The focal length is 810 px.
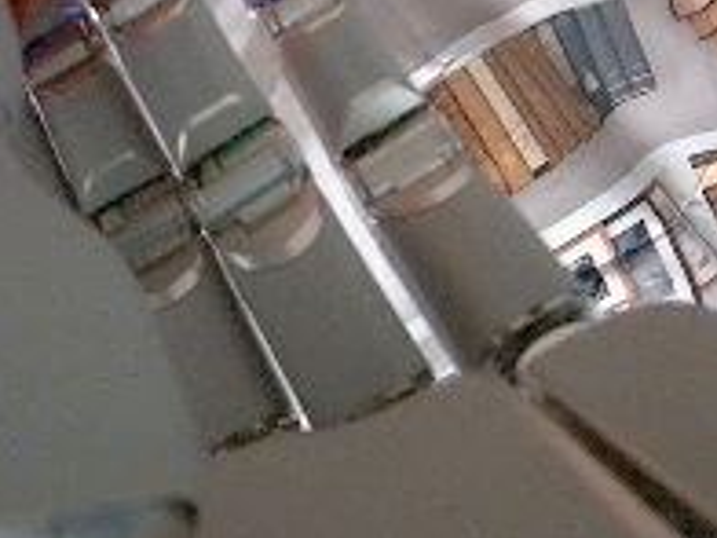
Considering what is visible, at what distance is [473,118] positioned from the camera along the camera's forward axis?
69.1 centimetres

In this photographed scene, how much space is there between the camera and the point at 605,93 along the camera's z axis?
29.14 inches

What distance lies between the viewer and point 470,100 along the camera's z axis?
0.691 meters

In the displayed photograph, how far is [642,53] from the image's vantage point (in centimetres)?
73.5
